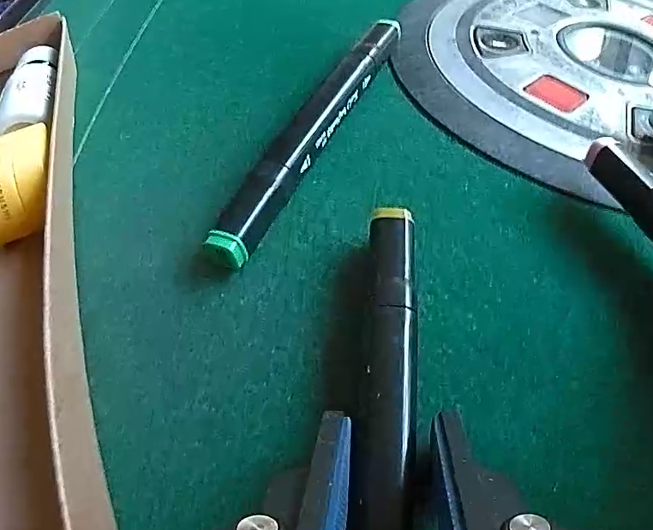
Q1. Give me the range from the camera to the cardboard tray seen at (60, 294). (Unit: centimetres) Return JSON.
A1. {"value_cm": 14.4}

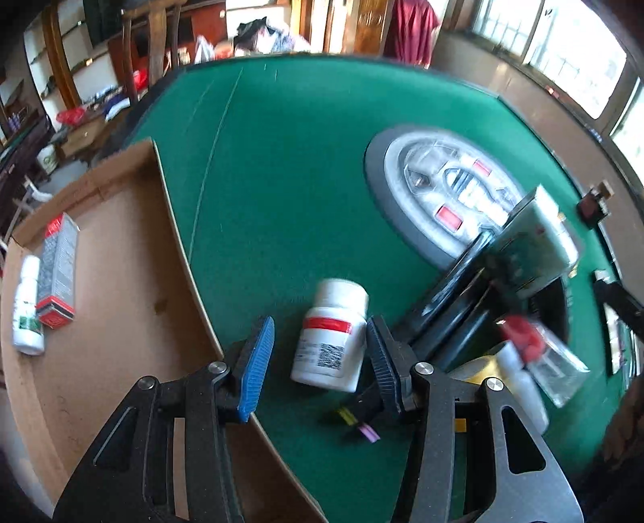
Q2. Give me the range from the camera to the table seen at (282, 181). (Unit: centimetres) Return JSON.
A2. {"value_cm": 20.1}

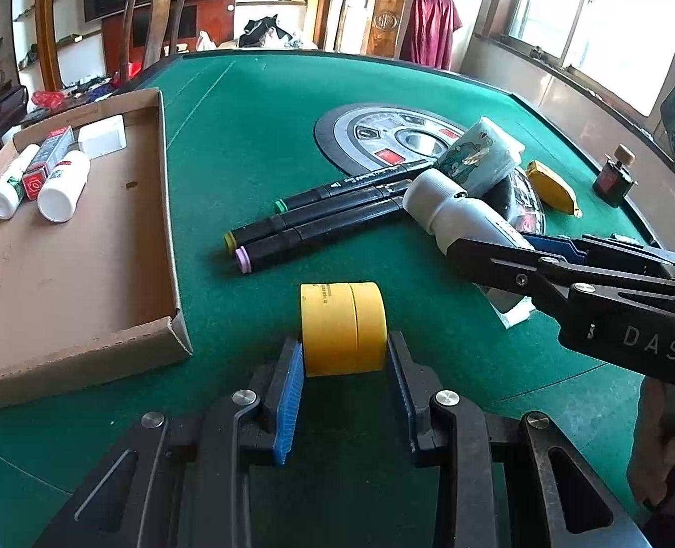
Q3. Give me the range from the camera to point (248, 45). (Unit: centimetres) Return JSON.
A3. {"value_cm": 146.7}

